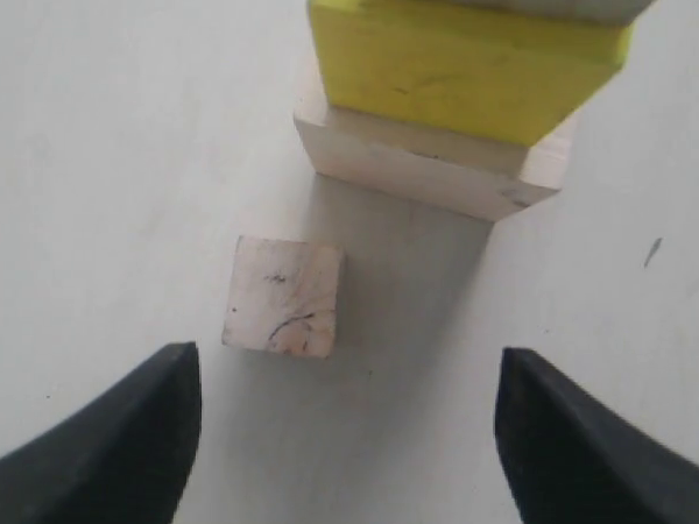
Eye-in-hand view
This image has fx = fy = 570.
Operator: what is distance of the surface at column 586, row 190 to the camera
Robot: about 24.1 cm
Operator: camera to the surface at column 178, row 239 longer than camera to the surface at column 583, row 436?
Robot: yes
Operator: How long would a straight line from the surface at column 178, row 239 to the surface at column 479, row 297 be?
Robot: about 12.9 cm
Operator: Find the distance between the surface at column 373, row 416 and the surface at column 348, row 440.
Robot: about 1.4 cm
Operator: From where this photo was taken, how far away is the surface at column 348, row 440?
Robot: about 23.8 cm
